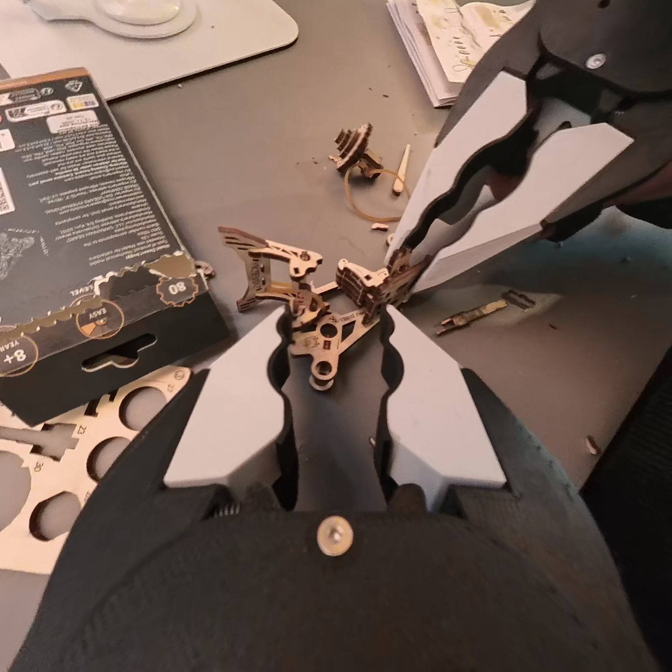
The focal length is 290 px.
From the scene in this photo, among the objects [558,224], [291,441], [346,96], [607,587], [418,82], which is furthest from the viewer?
[418,82]

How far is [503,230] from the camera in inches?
5.15

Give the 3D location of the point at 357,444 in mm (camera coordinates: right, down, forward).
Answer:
(11, 57, 150)

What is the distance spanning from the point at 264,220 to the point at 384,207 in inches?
3.40

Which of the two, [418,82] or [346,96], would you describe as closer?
[346,96]

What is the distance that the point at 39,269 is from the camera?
13.1 centimetres

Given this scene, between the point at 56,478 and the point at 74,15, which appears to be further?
the point at 74,15

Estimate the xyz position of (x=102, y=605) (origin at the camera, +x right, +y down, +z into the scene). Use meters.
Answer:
(-0.034, 0.039, 0.042)

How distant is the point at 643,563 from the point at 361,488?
129 millimetres

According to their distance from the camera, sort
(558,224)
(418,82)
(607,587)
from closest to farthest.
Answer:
(607,587)
(558,224)
(418,82)

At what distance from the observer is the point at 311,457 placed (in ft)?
0.477

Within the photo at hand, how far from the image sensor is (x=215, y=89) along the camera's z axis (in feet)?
0.748

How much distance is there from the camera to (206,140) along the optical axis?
20.9cm

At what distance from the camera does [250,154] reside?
0.689 ft

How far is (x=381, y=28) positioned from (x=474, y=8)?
4.60 inches

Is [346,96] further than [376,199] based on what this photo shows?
Yes

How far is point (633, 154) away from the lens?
111 millimetres

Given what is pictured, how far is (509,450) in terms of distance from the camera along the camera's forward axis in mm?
67

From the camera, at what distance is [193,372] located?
0.497 ft

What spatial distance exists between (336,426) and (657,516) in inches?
6.02

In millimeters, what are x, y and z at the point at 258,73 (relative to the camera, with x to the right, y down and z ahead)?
(-65, -219, 241)

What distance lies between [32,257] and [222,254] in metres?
0.084

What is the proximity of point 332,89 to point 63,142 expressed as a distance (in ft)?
0.661
